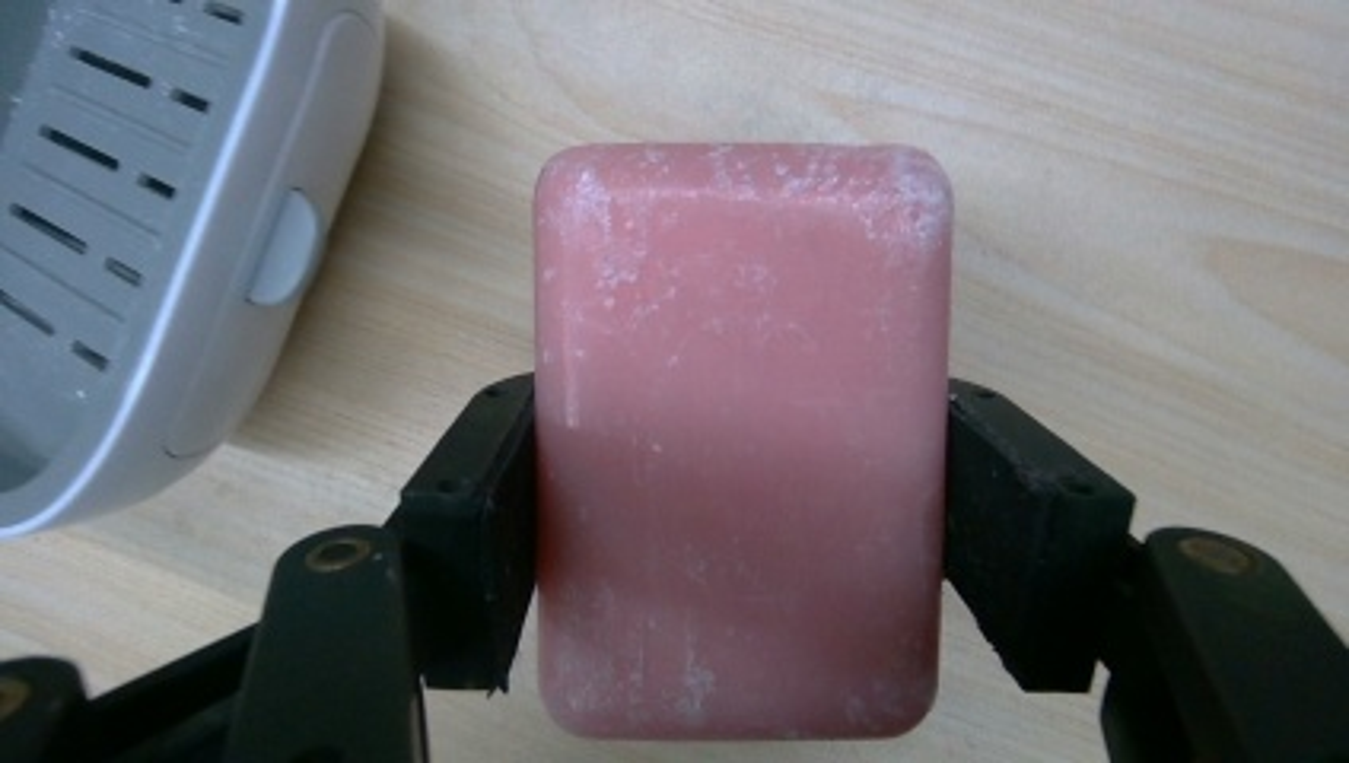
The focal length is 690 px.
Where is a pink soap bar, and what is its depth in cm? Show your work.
Position in the image: (742, 274)
Edges: (539, 441), (943, 441)
Span in pixels = 943 - 539 = 404 px
Real span ≈ 4.6 cm
Distance from the camera = focal length * real span / span in pixels = 690 * 4.6 / 404 = 7.9 cm
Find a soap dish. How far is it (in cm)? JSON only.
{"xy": [189, 103], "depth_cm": 12.4}
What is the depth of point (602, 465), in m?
0.078
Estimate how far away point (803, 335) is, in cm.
7.6
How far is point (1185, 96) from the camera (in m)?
0.144
